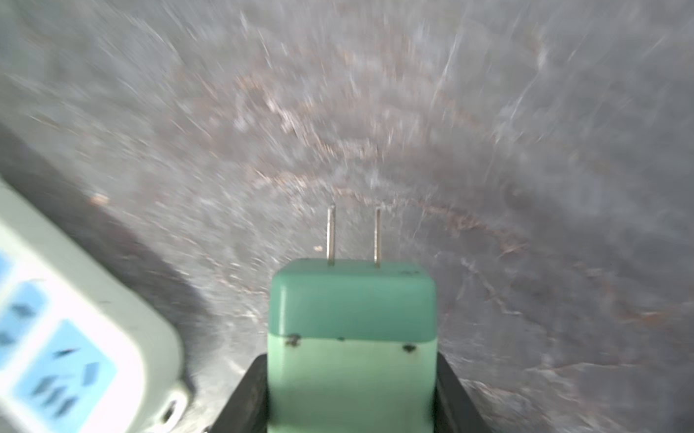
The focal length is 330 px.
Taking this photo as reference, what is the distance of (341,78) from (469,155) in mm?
77

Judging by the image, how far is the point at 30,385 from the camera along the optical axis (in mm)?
139

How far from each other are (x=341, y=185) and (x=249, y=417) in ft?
0.356

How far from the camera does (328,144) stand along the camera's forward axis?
17.0cm

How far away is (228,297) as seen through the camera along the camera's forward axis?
166mm

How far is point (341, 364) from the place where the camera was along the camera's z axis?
7.8 cm

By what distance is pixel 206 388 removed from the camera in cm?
16.2

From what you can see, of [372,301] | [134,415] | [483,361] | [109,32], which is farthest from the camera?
[109,32]

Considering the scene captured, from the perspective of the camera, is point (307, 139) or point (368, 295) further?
point (307, 139)

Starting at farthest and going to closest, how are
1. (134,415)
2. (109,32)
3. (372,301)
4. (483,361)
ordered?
(109,32), (483,361), (134,415), (372,301)

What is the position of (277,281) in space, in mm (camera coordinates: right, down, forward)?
(-17, 14, 81)

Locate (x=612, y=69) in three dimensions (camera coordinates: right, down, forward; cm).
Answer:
(13.8, -7.2, 16.5)

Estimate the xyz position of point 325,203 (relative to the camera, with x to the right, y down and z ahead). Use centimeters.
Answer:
(-1.1, -0.7, 16.8)

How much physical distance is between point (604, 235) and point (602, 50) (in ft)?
0.299

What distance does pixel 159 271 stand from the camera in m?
0.169

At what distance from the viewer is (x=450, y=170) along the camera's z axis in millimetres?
166

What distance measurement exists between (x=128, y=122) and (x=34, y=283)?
8.4 cm

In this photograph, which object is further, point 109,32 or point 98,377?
point 109,32

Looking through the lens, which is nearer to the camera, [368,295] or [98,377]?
[368,295]

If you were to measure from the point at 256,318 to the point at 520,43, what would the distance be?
190mm

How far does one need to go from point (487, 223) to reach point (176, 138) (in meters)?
0.167

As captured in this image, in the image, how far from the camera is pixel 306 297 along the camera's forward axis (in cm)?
7.9

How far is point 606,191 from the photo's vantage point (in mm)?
160
